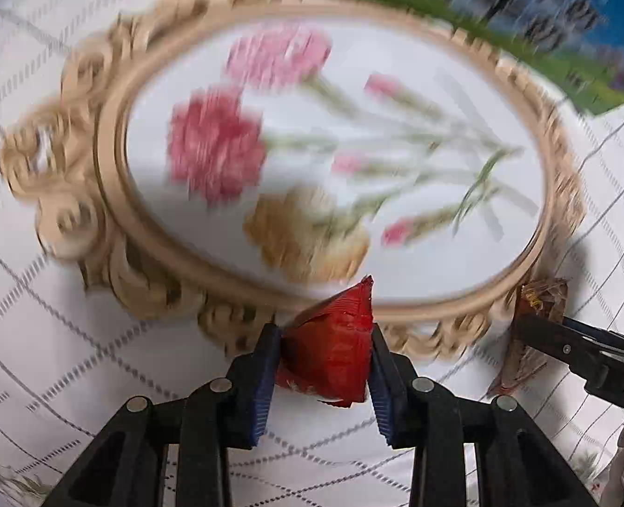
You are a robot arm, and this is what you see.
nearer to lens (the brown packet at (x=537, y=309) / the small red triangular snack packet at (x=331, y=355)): The small red triangular snack packet.
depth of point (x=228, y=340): 119 mm.
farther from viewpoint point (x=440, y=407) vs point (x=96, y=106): Point (x=96, y=106).
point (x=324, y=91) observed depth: 107 mm.
